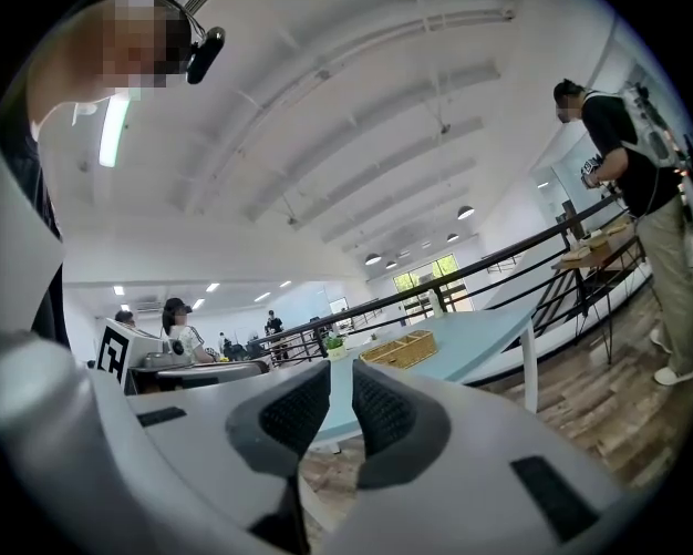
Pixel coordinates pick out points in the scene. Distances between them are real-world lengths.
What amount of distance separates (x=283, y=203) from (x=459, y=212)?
4.464m

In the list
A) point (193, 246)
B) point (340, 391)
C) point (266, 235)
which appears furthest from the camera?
point (266, 235)

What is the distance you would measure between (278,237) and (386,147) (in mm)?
3233

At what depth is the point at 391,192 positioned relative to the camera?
14.305 ft

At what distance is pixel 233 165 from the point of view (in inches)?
72.15

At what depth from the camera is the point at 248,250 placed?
3085mm

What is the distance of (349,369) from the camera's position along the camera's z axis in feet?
2.541

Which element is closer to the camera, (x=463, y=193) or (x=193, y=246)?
(x=193, y=246)

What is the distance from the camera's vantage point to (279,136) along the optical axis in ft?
6.402

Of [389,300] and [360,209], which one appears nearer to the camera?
[389,300]

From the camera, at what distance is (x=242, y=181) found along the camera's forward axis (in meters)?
2.368

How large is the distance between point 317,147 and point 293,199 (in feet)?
4.554

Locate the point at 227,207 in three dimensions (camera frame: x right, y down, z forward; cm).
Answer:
(-229.1, -135.2, 268.3)

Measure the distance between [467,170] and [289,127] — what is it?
4.799 meters

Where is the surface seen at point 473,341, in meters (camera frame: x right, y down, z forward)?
(0.499, 0.252, 0.544)

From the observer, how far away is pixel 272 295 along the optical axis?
560.7 cm

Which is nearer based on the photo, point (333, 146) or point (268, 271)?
point (333, 146)

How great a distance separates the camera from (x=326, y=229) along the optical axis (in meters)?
5.145

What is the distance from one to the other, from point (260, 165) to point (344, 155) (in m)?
1.574

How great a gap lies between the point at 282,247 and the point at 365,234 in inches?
121.31

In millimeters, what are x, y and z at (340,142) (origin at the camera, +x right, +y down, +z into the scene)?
(-94, -2249, 2341)

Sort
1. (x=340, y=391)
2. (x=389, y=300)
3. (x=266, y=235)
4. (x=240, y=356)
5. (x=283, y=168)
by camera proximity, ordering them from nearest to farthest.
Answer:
(x=340, y=391) < (x=389, y=300) < (x=283, y=168) < (x=240, y=356) < (x=266, y=235)

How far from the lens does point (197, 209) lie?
2177mm
